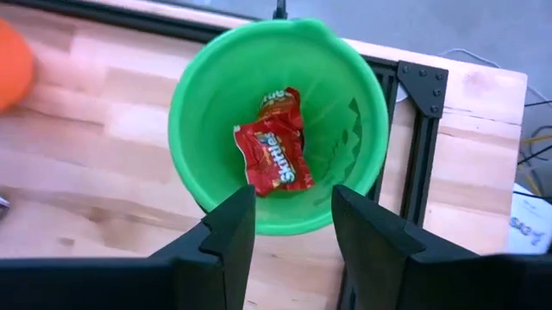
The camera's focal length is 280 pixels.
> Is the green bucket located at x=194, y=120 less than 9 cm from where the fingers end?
no
